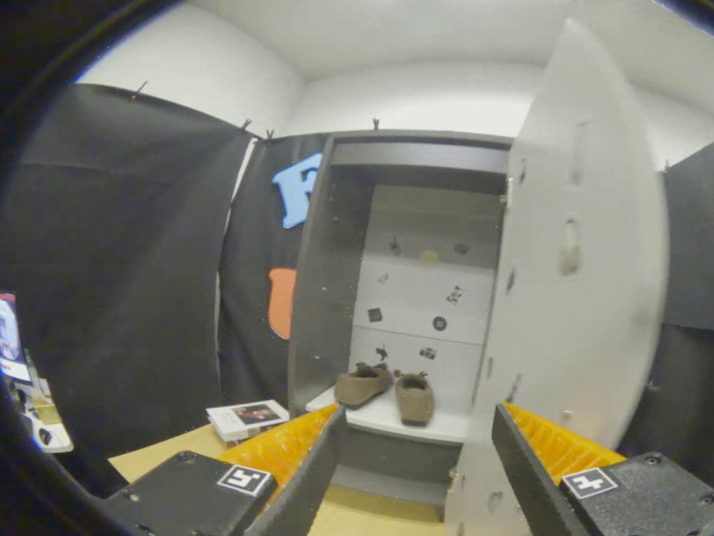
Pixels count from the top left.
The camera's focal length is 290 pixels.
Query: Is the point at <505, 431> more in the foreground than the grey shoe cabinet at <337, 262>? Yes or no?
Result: Yes.
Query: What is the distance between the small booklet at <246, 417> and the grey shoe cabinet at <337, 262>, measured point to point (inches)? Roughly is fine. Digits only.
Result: 25
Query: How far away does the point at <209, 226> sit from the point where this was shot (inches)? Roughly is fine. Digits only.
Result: 46
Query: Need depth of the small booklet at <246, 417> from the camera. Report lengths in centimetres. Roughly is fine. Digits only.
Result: 77
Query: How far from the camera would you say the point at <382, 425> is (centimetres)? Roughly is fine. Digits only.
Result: 49
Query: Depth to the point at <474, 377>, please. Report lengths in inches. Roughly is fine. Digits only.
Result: 26
